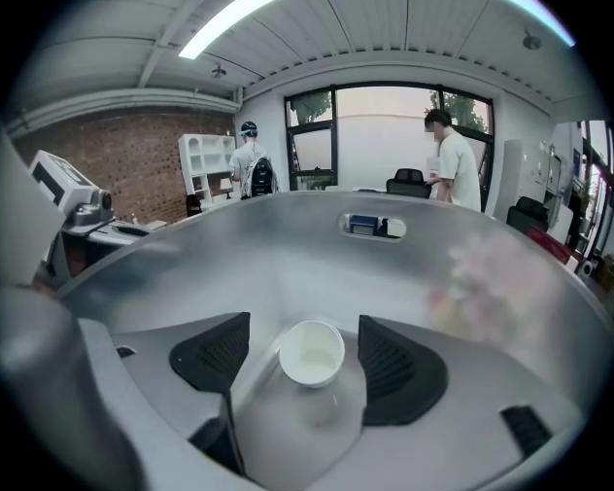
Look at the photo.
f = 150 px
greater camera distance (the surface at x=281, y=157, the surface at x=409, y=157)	The surface at x=281, y=157.
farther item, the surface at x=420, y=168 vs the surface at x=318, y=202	The surface at x=420, y=168.
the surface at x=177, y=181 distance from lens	1.76 meters.
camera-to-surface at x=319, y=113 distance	2.01 meters.
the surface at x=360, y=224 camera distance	1.82 meters.
